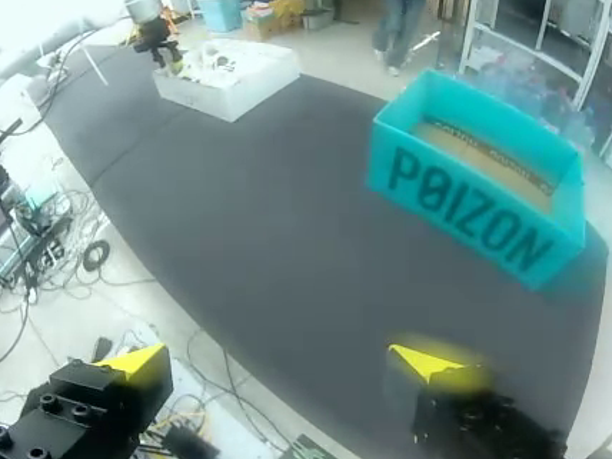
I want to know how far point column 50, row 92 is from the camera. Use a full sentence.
The camera is separated from point column 50, row 92 by 1.23 m.
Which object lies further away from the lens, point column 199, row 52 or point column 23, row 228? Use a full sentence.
Of point column 199, row 52 and point column 23, row 228, the more distant from the viewpoint is point column 23, row 228.
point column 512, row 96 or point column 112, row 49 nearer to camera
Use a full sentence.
In this photo, of point column 512, row 96 and point column 112, row 49, the one closer to the camera is point column 112, row 49.
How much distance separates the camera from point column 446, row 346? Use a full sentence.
The camera sees point column 446, row 346 at a depth of 0.40 m.
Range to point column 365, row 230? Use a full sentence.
Relative to the camera, point column 365, row 230 sits at a depth of 0.53 m.
